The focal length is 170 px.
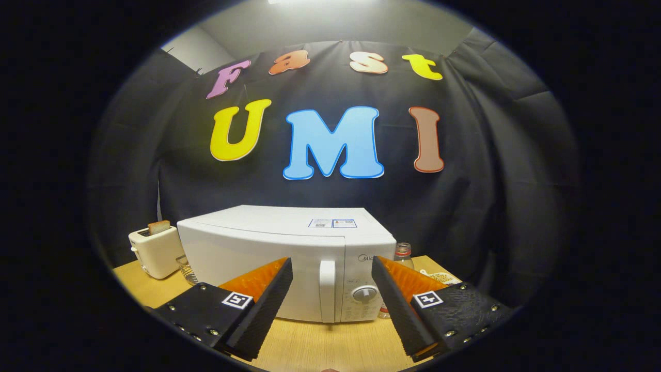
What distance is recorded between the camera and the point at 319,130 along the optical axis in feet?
1.80

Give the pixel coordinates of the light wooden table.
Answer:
(310, 343)

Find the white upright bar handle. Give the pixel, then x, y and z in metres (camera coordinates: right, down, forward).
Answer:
(327, 291), at (-0.010, 0.153, 0.193)

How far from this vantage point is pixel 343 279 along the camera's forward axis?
20.0cm

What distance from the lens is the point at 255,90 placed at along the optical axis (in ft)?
1.91

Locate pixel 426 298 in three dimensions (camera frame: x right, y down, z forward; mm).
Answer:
(50, 67, 65)

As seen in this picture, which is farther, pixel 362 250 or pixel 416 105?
pixel 416 105

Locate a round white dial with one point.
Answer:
[364,293]

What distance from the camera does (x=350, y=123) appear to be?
1.771 ft

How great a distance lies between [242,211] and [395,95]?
696 millimetres

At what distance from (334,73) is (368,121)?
325 millimetres

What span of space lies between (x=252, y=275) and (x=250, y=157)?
0.58 metres

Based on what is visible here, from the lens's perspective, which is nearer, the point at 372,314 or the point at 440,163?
the point at 372,314

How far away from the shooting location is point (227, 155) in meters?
0.57

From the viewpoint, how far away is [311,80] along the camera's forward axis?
1.832 feet

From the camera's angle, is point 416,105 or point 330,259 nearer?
point 330,259

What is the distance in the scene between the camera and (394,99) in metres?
0.53

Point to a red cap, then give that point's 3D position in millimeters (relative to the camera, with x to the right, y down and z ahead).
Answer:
(403, 253), at (104, 107, 228)

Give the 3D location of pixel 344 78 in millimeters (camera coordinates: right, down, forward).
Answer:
(39, -539, 546)

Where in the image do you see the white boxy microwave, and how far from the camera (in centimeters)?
(303,276), 20.0 centimeters

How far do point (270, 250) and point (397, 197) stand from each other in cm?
45.6

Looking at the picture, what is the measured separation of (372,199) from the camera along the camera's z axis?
544 mm
